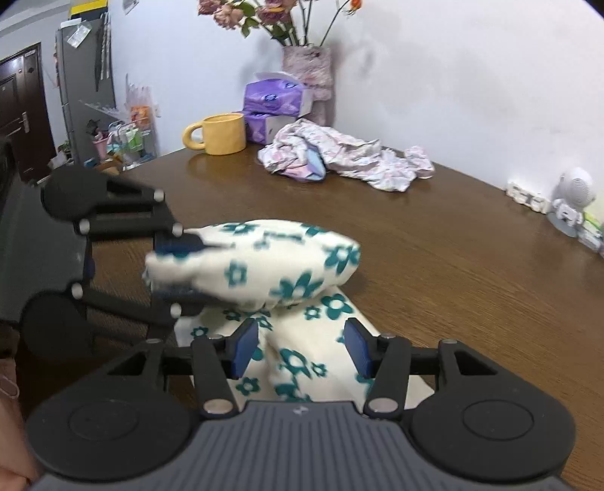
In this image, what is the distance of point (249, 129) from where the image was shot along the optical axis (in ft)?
1.959

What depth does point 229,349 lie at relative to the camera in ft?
0.311

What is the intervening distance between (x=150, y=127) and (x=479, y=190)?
188.9 cm

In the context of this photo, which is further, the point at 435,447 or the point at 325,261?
the point at 325,261

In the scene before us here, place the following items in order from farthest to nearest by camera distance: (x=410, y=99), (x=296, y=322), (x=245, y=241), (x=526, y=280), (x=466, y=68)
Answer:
(x=410, y=99), (x=466, y=68), (x=526, y=280), (x=296, y=322), (x=245, y=241)

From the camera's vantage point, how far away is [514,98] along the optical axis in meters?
0.388

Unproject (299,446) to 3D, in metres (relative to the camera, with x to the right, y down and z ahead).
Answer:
(0.000, 0.035, 0.043)

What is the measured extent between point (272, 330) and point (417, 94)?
61.9 centimetres

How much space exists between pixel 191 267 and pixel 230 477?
146 millimetres

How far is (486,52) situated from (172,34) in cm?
142.5

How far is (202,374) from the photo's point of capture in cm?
7.0

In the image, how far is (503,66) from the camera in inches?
14.45

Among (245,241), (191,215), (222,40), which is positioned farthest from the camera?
(222,40)

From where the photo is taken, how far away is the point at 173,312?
0.155 metres

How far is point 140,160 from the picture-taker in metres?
1.656

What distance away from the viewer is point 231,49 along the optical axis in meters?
0.830

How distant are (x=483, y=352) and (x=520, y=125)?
0.509 meters

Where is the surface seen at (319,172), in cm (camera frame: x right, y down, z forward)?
(2.8, -13.8, 45.0)

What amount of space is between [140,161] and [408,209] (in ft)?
6.227

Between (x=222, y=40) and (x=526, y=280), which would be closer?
(x=526, y=280)

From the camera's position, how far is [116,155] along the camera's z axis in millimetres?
1588

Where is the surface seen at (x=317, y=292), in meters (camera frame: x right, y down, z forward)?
(0.011, 0.028, 0.211)

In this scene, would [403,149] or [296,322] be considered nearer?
[296,322]
